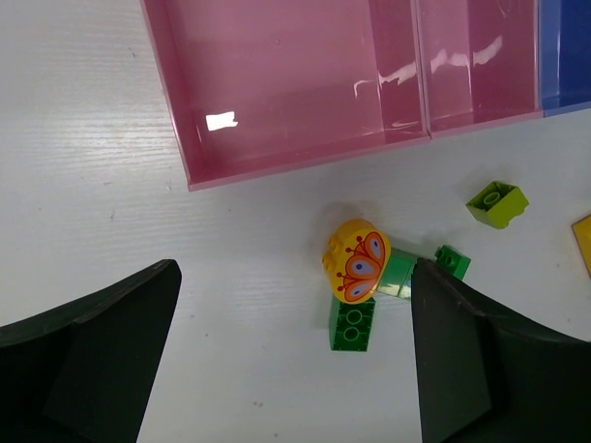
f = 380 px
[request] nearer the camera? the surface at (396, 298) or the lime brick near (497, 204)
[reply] The lime brick near (497, 204) is nearer.
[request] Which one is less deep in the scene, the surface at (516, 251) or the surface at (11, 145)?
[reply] The surface at (11, 145) is the nearer one.
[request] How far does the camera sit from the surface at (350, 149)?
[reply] 9.6 in or so.
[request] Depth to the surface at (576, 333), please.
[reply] It's about 14.6 in away.
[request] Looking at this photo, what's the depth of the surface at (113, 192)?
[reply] Roughly 11.4 in.
